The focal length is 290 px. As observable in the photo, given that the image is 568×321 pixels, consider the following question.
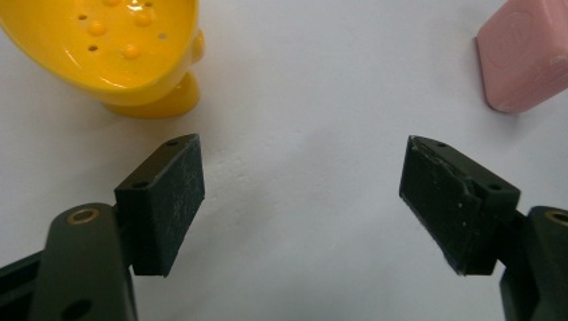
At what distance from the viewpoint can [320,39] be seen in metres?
0.20

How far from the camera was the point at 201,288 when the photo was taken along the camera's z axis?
0.12m

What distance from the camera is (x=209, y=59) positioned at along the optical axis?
6.75 inches

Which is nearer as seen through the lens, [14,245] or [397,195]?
[14,245]

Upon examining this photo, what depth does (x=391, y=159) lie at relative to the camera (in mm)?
167

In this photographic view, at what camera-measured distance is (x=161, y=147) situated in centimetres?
9.5

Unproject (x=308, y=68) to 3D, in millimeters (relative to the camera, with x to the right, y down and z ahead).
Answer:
(15, -58, 183)

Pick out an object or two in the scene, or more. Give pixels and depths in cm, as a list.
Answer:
- dish [114, 46]: 13.8 cm
- soap [525, 56]: 17.5 cm

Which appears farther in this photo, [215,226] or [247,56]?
[247,56]

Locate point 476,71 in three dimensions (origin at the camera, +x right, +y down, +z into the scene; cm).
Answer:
(14.2, -6.6, 21.4)

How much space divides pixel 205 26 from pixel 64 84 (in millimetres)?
85

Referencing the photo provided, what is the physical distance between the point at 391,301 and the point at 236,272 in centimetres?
7.4

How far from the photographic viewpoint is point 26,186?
0.13 metres

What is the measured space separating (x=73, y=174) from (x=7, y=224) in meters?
0.03

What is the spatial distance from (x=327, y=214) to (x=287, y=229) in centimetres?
2.2

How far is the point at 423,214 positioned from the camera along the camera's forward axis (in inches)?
3.68

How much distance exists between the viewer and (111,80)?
130 millimetres
